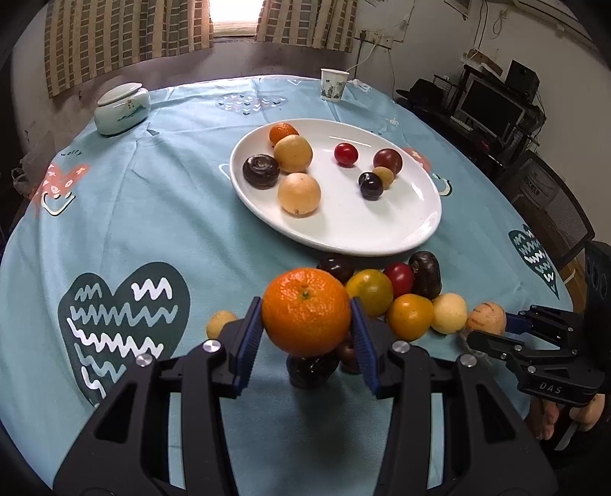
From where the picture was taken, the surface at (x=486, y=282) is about 22 cm away.
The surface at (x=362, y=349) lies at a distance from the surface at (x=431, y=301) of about 13 cm.
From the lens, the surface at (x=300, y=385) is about 13 cm away.
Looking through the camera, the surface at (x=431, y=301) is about 18 cm away.
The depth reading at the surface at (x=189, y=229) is 21 cm.
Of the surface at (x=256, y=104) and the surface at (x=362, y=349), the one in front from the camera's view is the surface at (x=362, y=349).
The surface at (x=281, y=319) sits 10 cm from the camera.
